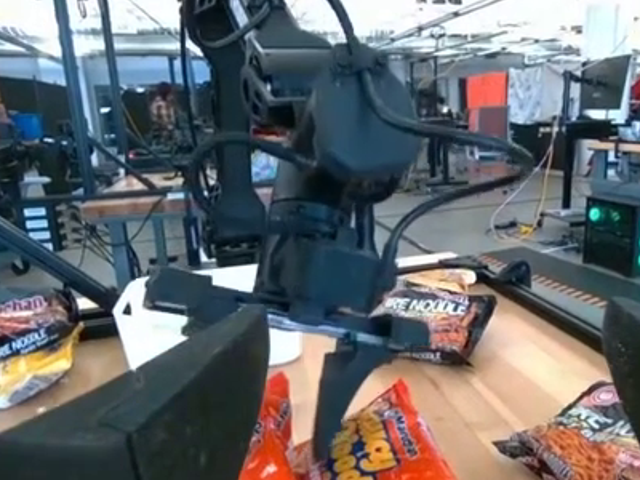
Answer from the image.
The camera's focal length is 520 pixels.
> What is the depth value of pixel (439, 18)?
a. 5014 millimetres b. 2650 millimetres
a
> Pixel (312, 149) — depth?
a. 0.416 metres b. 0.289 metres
b
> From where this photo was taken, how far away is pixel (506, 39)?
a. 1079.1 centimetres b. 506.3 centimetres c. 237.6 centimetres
b
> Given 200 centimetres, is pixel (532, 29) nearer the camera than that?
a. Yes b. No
b
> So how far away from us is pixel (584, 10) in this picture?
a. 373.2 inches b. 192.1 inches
b
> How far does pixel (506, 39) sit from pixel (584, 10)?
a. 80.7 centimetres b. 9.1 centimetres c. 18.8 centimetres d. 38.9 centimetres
a
